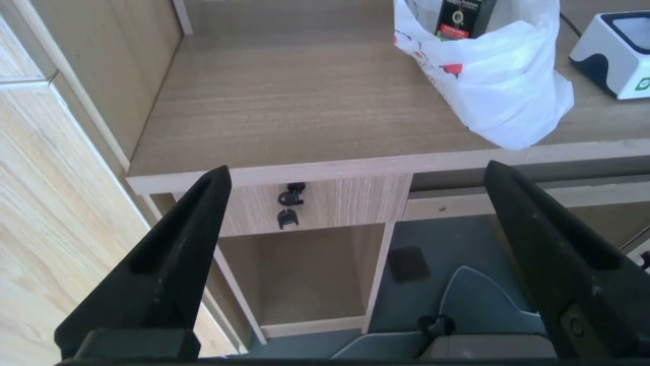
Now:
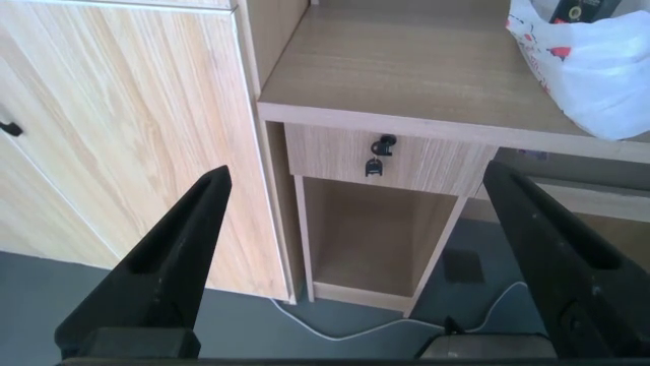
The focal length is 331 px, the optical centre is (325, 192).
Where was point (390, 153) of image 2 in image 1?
[301, 200]
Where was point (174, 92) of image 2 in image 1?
[7, 184]
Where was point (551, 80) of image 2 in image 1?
[450, 97]
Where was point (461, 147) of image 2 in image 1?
[376, 179]
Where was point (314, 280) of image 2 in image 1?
[260, 324]
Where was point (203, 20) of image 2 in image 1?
[11, 97]
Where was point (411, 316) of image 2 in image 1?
[370, 330]
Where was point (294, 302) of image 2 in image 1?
[244, 351]
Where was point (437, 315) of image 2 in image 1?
[396, 321]
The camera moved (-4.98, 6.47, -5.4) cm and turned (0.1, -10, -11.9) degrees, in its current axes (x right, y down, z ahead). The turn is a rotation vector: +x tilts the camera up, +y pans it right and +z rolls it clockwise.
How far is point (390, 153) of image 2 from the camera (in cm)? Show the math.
In image 1: (301, 200)
Lens distortion: small
Without the rotation = (301, 200) rotated by (-0.1, 10, 11.9) degrees = (357, 201)
Shift in y = 201 − 153 = 48 px
Pixels from centre = 201 − 192 = 9 px
Depth = (focal length × move down − pixels from centre × move ahead) ÷ shift = (331 × 6.47 − 9 × (-5.4)) ÷ 48 = (2141.57 − (-48.6)) ÷ 48 = 2190.17 ÷ 48 = 45.6 cm
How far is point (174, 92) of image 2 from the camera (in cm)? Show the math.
In image 1: (7, 184)
Lens distortion: small
Without the rotation = (7, 184) rotated by (-0.1, 10, 11.9) degrees = (110, 134)
Shift in x = 110 − 174 = -64 px
Pixels from centre = 110 − 325 = -215 px
Depth = (focal length × move right − pixels from centre × move ahead) ÷ shift = (331 × (-4.98) − (-215) × (-5.4)) ÷ (-64) = (-1648.38 − 1161) ÷ (-64) = -2809.38 ÷ (-64) = 43.9 cm
